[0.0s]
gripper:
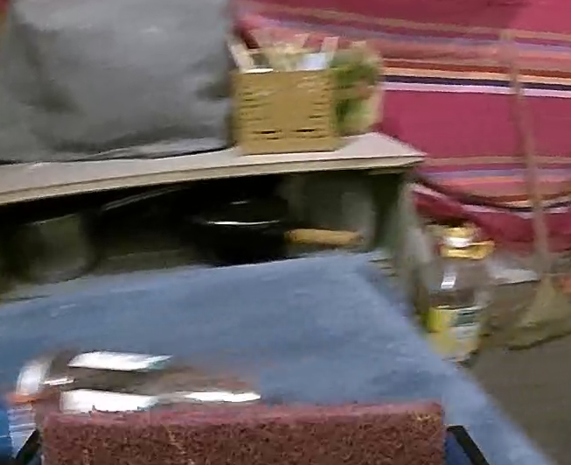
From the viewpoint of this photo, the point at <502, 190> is 1.39 m away.
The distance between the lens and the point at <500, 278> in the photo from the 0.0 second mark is 1.46 m.
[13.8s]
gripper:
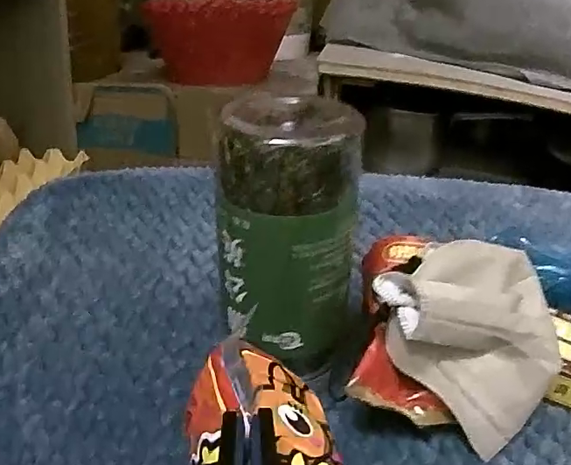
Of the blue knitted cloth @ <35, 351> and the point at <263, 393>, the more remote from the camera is the blue knitted cloth @ <35, 351>.
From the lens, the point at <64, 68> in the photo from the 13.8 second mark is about 0.66 m away.
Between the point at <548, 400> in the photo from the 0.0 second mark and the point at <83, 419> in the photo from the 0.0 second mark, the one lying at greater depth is the point at <548, 400> in the photo from the 0.0 second mark.
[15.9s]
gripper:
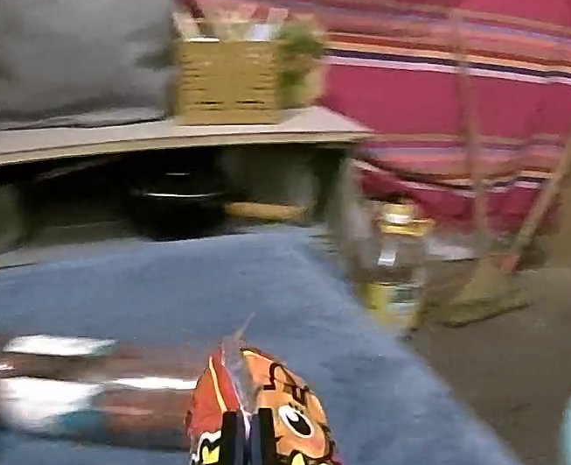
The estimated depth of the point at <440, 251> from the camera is 1.51 m.
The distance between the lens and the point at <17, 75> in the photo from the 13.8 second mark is 0.67 m.
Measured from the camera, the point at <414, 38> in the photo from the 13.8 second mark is 0.89 m away.
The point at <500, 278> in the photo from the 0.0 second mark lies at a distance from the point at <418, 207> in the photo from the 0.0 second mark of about 0.35 m.
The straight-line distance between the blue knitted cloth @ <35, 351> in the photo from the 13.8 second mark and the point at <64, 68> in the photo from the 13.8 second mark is 0.52 m.
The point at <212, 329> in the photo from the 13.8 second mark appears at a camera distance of 0.28 m.
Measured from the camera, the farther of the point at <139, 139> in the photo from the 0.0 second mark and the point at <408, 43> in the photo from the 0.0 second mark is the point at <408, 43> in the photo from the 0.0 second mark.
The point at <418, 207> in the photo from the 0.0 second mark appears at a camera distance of 1.36 m.
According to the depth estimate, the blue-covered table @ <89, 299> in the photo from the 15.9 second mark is 0.41 m from the camera.
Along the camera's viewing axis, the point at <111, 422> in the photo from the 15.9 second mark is 0.26 m out.
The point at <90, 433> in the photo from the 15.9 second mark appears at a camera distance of 0.27 m.
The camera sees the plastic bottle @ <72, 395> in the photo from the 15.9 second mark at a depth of 0.26 m.
